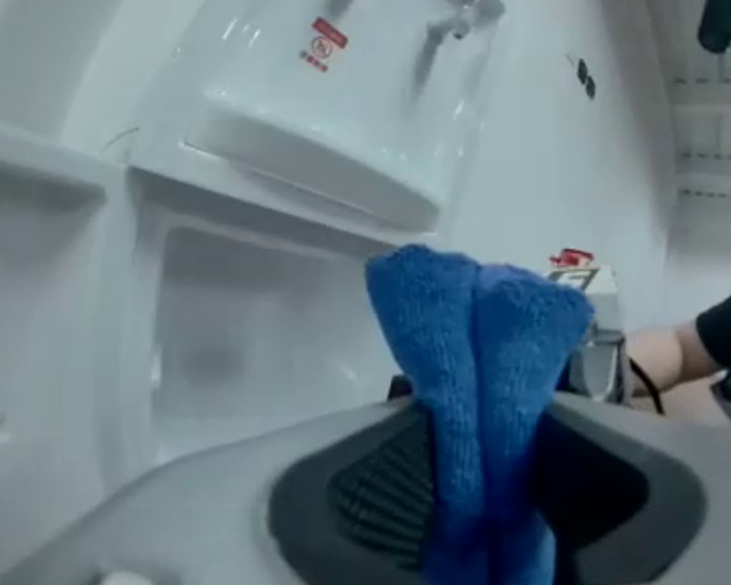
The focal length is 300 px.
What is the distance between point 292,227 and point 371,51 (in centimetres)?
18.2

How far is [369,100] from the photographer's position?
0.259m

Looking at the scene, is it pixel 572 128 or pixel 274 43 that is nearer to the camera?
pixel 274 43

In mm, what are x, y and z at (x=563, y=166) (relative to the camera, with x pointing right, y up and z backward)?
(726, 470, -912)

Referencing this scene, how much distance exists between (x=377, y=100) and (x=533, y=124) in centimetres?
80.0

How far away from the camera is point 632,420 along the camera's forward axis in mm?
65

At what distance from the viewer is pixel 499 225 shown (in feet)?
2.646

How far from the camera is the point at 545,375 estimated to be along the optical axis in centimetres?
8.8

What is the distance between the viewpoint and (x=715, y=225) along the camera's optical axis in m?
2.119

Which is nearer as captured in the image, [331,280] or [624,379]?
[624,379]

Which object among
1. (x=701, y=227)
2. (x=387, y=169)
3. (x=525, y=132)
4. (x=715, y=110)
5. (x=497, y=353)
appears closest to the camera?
(x=497, y=353)

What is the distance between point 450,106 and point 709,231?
14.952 feet

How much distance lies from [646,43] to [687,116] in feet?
3.656

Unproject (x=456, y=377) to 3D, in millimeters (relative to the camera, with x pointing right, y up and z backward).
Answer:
(29, -29, -97)

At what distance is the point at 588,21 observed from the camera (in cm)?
77.5

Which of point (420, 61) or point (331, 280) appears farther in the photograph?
point (331, 280)

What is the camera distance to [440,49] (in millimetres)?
274

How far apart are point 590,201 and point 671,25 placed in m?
1.880

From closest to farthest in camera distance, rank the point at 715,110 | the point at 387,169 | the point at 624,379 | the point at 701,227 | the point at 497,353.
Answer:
the point at 497,353, the point at 624,379, the point at 387,169, the point at 715,110, the point at 701,227

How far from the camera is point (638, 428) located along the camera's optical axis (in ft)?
0.196

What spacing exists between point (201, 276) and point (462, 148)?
0.307m

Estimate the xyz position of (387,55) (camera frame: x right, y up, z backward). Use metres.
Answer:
(0.008, 0.232, -0.251)

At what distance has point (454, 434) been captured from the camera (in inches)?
3.84
